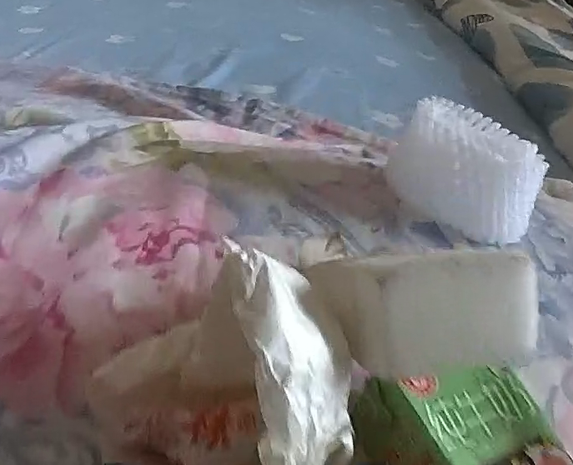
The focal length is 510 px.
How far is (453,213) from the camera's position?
0.846ft

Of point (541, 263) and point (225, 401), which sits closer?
point (225, 401)

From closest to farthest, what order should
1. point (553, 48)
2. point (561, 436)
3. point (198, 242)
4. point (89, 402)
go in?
point (89, 402) < point (561, 436) < point (198, 242) < point (553, 48)

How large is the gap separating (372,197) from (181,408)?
0.590 feet

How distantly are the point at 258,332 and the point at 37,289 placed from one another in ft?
0.38

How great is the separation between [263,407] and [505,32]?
3.502ft

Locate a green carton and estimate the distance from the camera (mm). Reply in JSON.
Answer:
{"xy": [480, 462], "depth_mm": 125}

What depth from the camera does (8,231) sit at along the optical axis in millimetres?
205

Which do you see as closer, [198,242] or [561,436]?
[561,436]

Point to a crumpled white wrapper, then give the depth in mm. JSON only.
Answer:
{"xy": [263, 379], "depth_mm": 108}

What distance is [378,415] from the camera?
0.15 metres

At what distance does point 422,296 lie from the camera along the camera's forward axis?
0.12 m

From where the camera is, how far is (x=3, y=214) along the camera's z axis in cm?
21.4

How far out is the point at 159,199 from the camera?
240 mm

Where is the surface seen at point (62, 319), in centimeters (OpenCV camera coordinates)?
(-8.1, 3.0, 17.3)

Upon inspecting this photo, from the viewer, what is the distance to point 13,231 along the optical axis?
206mm

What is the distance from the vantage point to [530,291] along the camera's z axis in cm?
13.0

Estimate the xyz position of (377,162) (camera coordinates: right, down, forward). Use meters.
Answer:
(0.055, -0.044, 0.311)

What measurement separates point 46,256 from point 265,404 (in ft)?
0.43
